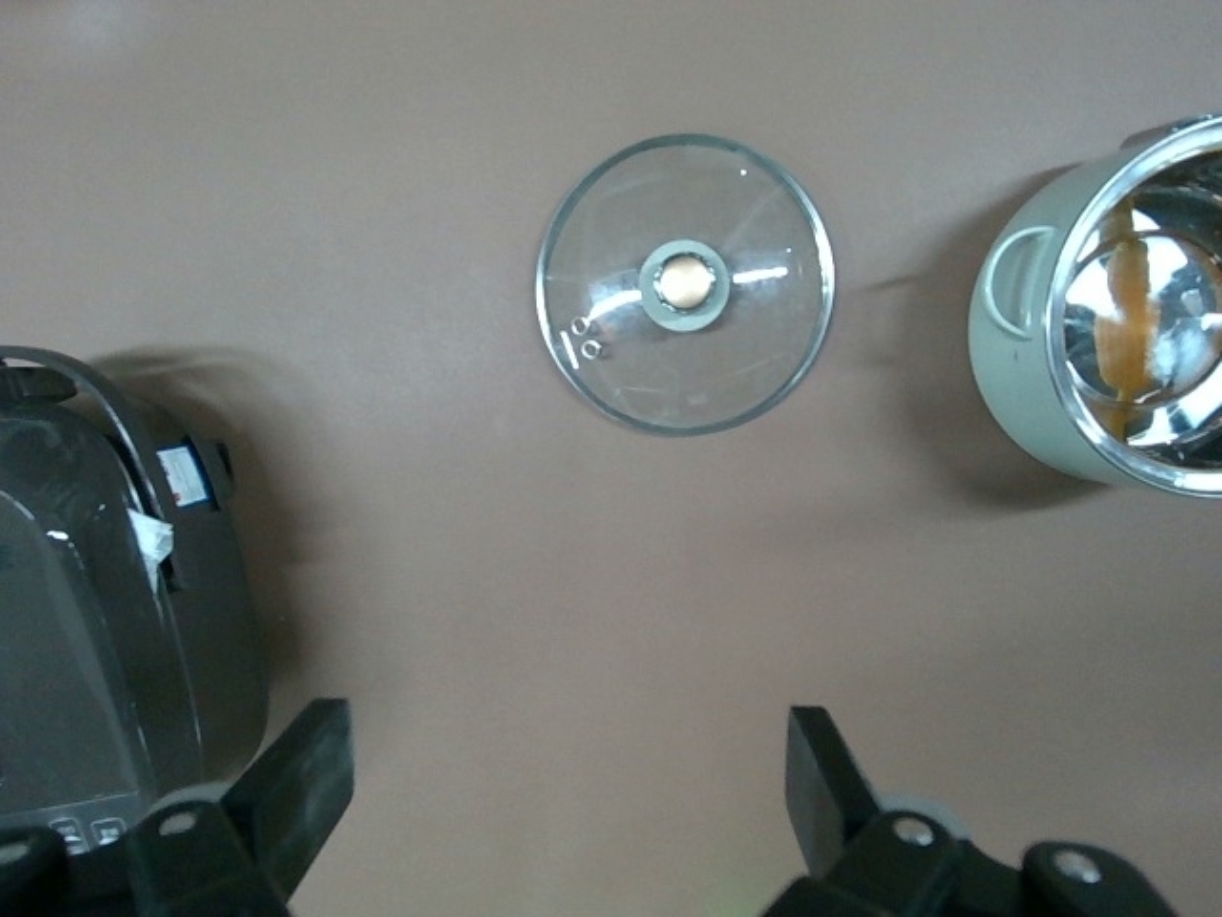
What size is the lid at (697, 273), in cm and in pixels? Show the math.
Actual size ≈ 24.0 cm
Endpoints: (580, 391), (791, 180)
Size in the image = √((791 − 580)² + (391 − 180)²) = 298 px
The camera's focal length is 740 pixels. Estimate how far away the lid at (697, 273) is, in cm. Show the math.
Distance = focal length × actual size / size in the image = 740 × 24.0 / 298 = 59.6 cm
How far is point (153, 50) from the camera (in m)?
0.603
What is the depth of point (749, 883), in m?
0.672
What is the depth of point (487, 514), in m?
0.640
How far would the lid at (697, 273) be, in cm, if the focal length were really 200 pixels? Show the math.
Distance = focal length × actual size / size in the image = 200 × 24.0 / 298 = 16.1 cm
